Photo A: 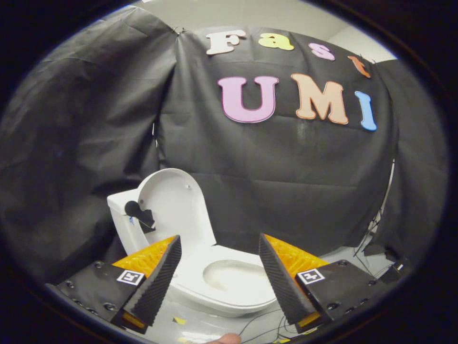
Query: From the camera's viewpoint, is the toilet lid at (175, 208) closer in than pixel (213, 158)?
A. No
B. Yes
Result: B
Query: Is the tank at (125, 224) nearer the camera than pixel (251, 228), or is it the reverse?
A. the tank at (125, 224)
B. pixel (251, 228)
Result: A
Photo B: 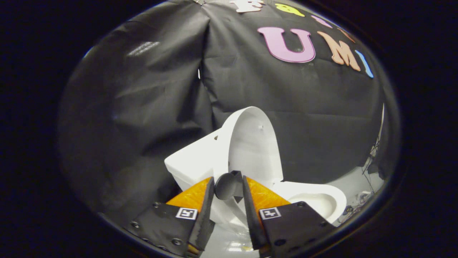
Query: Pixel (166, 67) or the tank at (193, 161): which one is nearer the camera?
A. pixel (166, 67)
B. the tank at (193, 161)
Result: B
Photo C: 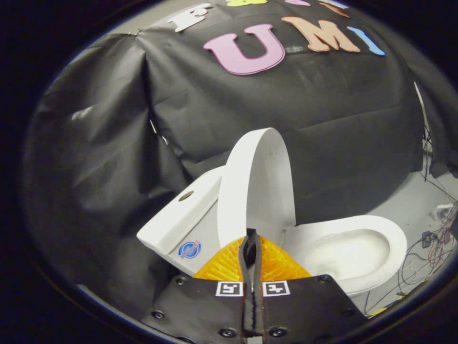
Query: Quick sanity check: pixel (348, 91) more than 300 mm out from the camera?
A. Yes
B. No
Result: A
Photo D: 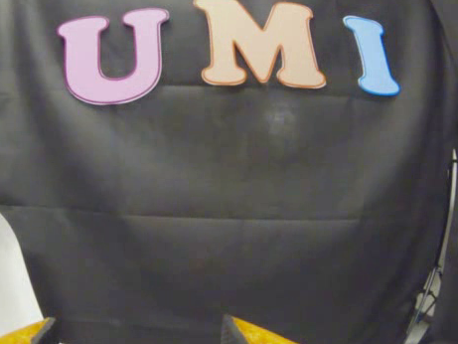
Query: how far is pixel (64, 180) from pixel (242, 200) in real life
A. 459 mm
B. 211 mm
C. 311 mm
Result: A
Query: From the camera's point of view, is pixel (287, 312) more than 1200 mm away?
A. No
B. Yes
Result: A
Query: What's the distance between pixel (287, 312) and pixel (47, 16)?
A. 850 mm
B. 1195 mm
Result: B
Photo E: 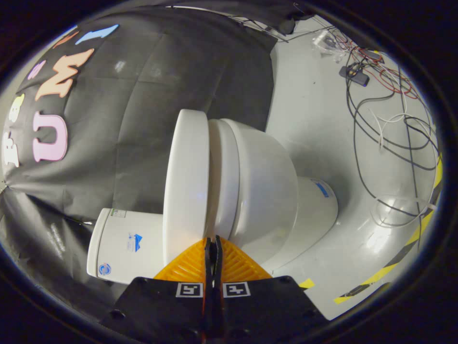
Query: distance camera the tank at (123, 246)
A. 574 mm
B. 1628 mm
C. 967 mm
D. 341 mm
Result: D
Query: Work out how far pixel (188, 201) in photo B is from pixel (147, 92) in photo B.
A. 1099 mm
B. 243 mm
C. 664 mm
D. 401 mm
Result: D
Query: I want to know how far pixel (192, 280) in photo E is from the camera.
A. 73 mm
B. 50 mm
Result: A
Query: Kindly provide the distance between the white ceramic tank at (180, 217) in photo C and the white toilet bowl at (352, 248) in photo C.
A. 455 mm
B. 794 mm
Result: A
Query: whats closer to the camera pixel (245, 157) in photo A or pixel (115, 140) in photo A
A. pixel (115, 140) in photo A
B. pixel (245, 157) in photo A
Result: A
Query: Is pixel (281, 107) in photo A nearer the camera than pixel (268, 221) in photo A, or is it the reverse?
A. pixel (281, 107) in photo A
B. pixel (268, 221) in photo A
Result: A
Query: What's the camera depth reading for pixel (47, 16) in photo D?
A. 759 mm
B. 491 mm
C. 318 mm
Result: A
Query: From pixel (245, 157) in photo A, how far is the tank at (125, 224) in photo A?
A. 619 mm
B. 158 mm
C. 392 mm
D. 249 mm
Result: A
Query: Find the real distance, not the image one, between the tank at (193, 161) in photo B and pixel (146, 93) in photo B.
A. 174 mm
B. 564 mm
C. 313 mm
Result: C
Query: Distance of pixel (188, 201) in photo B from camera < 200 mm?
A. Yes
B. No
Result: A
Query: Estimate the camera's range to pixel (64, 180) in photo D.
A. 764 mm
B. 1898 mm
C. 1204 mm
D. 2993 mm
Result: A
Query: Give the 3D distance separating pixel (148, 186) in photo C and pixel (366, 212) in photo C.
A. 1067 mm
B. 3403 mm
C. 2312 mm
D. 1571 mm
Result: A
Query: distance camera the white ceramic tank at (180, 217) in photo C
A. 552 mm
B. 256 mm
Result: B
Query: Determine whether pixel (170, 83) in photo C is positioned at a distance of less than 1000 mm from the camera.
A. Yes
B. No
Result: A
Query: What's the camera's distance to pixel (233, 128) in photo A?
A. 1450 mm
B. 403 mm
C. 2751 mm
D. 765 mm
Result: D
